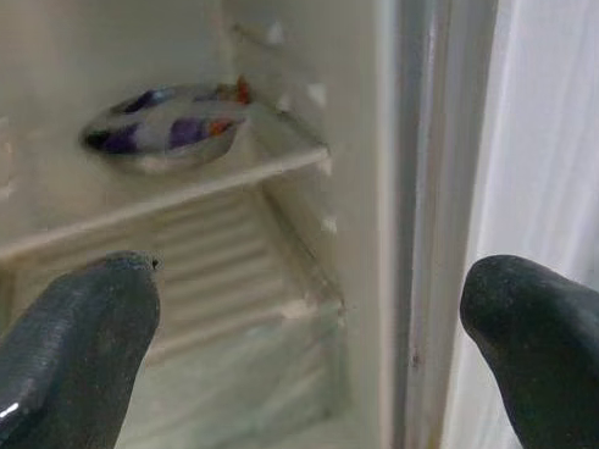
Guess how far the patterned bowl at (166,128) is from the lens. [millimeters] 450
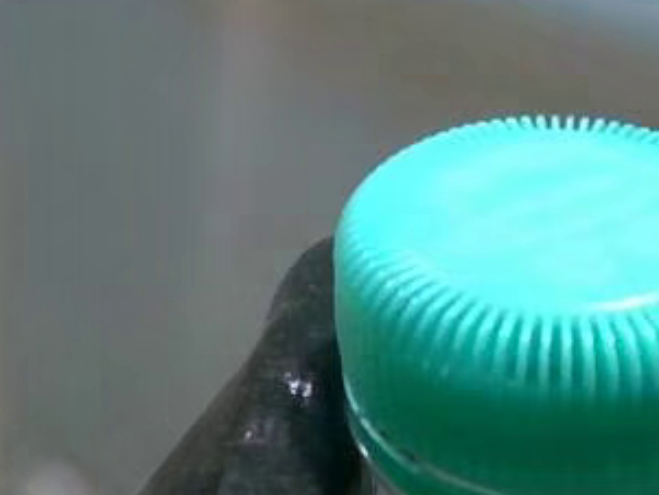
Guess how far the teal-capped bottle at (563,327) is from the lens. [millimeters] 55
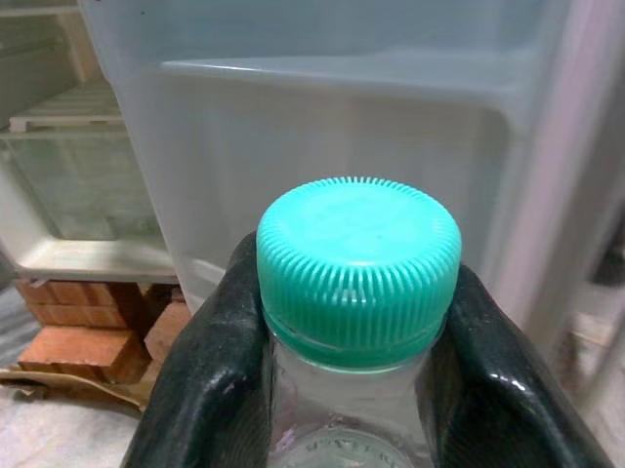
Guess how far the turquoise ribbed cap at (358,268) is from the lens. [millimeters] 58
